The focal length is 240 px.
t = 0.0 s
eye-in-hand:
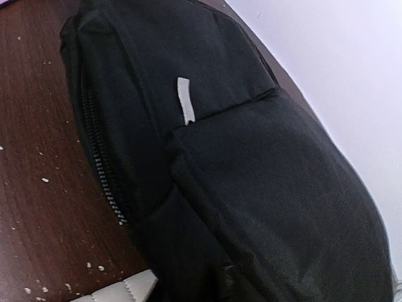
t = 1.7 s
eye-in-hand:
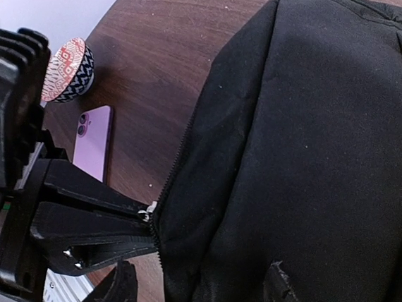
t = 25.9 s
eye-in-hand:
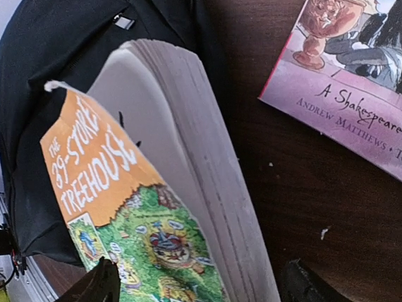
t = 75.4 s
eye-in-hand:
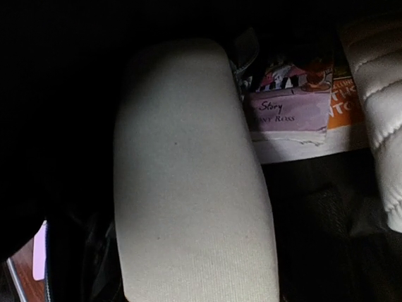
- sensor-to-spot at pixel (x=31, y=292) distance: 22 centimetres.
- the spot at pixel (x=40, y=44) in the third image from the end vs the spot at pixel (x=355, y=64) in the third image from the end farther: The spot at pixel (x=355, y=64) in the third image from the end.
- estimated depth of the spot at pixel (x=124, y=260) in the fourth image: 7 centimetres.
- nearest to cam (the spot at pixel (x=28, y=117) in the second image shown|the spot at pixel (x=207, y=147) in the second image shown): The spot at pixel (x=28, y=117) in the second image shown.
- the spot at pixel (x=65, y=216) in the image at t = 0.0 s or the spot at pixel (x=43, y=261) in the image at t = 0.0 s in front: The spot at pixel (x=43, y=261) in the image at t = 0.0 s.
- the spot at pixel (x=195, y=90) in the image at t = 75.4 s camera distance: 10 centimetres.
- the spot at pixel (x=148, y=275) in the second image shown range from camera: 24 centimetres.
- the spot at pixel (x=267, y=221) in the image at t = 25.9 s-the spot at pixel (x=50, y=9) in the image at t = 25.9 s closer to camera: The spot at pixel (x=267, y=221) in the image at t = 25.9 s.
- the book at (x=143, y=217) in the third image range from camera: 10 centimetres.
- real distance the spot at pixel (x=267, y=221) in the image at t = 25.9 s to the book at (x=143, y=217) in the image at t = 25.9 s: 7 centimetres.
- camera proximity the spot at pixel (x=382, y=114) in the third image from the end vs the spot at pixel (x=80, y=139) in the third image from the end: The spot at pixel (x=382, y=114) in the third image from the end.
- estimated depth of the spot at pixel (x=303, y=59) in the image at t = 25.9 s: 12 centimetres.
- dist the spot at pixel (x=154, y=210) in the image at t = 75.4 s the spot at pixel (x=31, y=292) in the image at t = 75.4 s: 30 centimetres.
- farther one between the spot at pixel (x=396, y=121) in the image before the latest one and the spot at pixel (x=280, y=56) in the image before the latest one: The spot at pixel (x=280, y=56) in the image before the latest one.
